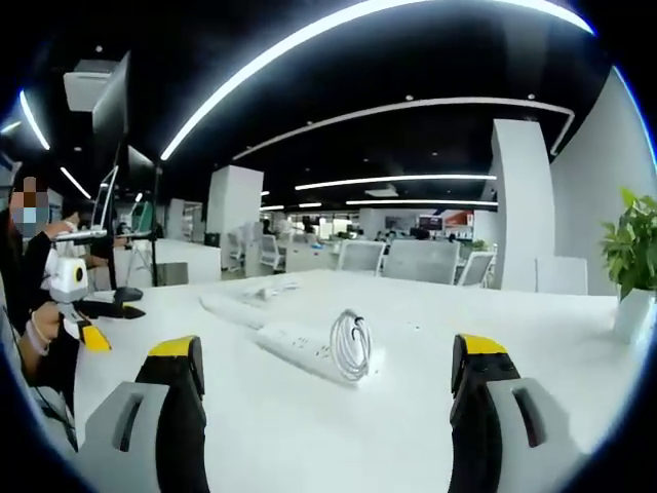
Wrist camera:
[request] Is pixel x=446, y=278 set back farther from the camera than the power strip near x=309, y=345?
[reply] Yes.
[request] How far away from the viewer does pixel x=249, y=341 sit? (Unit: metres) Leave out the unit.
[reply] 0.340
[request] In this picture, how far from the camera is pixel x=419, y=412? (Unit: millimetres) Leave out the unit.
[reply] 174
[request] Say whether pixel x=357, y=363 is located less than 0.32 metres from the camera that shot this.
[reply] Yes.
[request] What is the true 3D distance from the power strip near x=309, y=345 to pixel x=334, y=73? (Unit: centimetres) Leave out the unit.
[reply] 247.9
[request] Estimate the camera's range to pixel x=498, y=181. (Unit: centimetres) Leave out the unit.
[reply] 204.0
